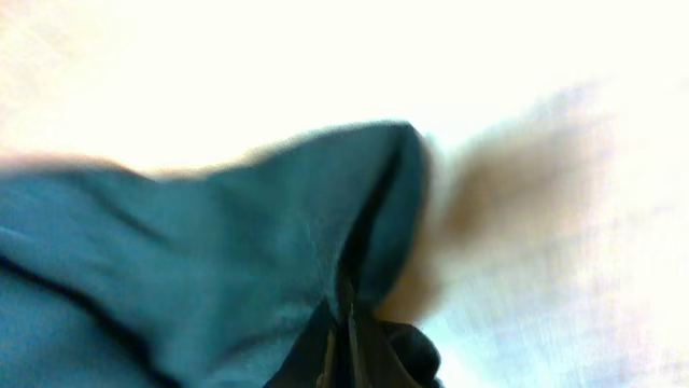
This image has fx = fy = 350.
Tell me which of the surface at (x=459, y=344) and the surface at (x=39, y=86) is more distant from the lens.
surface at (x=39, y=86)
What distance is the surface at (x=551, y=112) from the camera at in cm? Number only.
11.2
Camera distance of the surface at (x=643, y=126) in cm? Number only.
10.6
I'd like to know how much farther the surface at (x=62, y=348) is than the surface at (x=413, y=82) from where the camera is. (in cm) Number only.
5.1
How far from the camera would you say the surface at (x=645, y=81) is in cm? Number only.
10.5
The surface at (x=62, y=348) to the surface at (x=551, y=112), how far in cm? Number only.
24.1
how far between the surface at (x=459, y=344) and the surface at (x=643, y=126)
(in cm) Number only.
9.3
